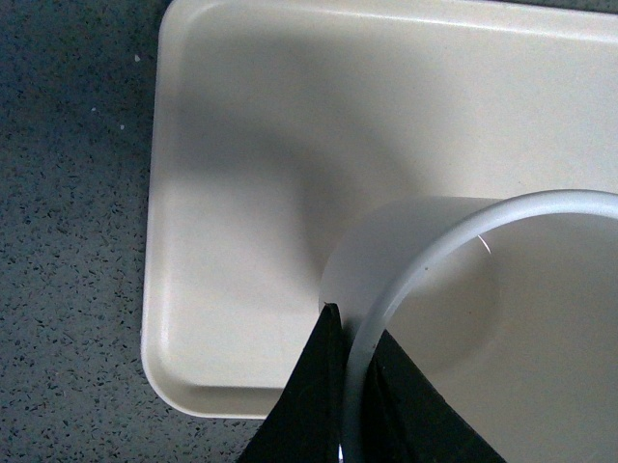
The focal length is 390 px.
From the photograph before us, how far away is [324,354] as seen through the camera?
0.077 m

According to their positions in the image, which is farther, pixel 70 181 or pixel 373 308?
pixel 70 181

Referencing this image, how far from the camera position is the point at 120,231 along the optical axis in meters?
0.182

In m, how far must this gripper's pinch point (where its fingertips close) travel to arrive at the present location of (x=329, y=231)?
0.091

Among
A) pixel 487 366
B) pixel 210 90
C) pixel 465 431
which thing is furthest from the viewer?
pixel 210 90

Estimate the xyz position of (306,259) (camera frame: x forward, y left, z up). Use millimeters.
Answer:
(188, 1, -11)

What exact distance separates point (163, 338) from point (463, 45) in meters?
0.209

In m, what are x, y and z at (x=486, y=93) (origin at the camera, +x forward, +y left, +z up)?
(0.198, -0.092, 0.075)

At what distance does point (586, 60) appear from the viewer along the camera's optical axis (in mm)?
204

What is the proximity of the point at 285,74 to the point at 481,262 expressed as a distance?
0.130m

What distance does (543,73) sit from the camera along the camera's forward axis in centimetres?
20.2

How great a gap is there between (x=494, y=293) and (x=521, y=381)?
4.1cm

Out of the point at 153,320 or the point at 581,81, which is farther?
the point at 581,81

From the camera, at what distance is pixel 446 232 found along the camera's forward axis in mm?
72

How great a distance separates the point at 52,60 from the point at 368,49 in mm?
152

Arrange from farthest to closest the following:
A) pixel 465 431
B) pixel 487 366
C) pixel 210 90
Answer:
1. pixel 210 90
2. pixel 487 366
3. pixel 465 431

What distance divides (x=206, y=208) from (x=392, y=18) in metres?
0.135

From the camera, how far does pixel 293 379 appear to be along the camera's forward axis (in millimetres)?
72

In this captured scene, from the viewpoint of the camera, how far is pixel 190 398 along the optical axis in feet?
0.591

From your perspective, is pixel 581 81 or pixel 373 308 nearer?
pixel 373 308

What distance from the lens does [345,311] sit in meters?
0.093

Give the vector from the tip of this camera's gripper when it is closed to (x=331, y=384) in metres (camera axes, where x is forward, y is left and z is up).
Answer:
(-0.033, 0.005, -0.005)

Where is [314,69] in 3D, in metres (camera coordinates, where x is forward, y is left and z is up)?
(0.191, -0.003, 0.083)

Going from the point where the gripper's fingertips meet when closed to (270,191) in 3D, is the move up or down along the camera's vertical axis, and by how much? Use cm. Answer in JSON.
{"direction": "up", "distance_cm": 4.4}

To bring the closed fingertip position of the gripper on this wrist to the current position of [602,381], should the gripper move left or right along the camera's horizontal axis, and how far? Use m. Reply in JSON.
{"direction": "right", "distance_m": 0.083}

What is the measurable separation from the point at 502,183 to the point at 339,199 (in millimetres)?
86

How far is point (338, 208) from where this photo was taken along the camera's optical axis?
0.190m
